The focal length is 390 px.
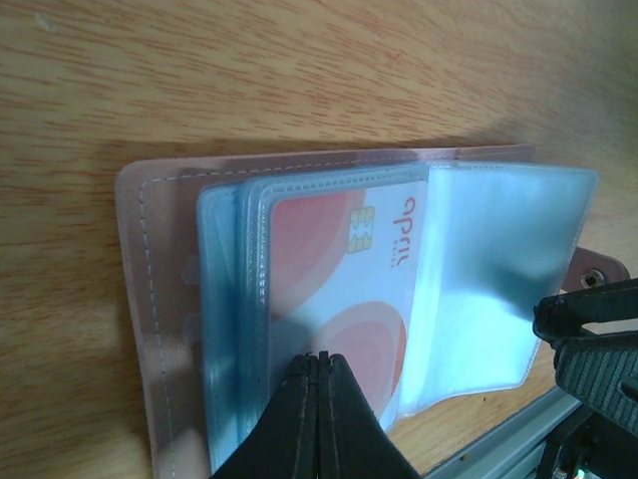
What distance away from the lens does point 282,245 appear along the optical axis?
8.1 cm

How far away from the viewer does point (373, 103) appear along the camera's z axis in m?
0.105

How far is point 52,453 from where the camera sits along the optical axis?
0.077m

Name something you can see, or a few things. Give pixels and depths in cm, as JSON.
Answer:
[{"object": "pinkish cover", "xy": [148, 300], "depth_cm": 7.7}]

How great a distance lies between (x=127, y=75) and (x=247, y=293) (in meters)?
0.046

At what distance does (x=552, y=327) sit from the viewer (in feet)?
0.463

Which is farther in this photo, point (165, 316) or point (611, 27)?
point (611, 27)

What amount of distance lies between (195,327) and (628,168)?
302 millimetres

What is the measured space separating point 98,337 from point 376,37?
95mm

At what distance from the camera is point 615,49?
0.195 m

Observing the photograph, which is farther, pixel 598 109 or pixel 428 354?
pixel 598 109

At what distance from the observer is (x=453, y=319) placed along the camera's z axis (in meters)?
0.142

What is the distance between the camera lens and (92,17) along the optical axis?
6.2 cm

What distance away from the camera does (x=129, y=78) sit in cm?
6.8

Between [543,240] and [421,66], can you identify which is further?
[543,240]

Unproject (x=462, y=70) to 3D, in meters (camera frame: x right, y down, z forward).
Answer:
(0.046, -0.054, 0.125)

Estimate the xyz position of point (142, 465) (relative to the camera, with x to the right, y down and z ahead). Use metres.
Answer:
(-0.041, 0.053, 0.091)

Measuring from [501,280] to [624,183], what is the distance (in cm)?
19.6
